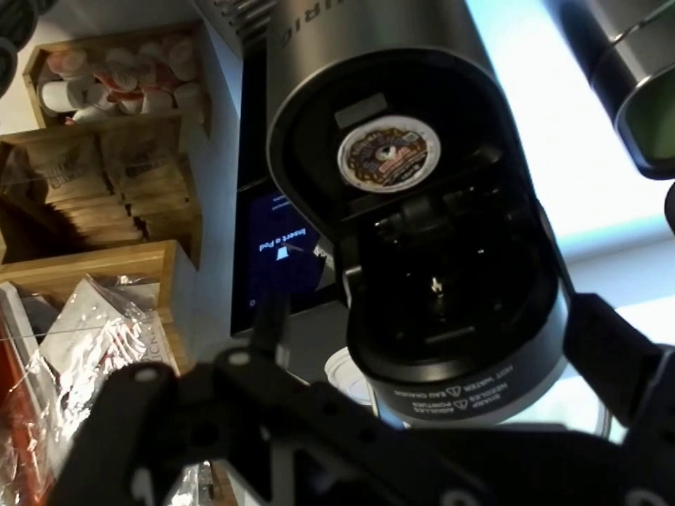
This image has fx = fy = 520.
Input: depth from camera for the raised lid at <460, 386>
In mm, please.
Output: About 222 mm
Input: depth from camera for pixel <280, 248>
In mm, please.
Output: About 347 mm
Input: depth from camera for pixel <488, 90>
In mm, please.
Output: About 229 mm
